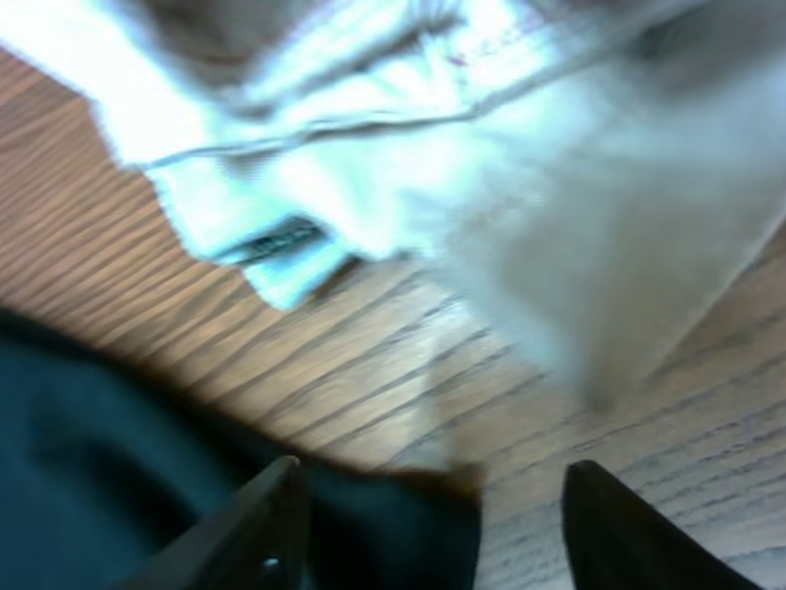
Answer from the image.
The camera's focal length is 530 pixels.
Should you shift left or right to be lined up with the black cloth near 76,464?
left
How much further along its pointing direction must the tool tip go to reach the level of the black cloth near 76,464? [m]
0.060
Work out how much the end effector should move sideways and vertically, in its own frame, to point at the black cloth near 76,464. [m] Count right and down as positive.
-0.117, 0.051
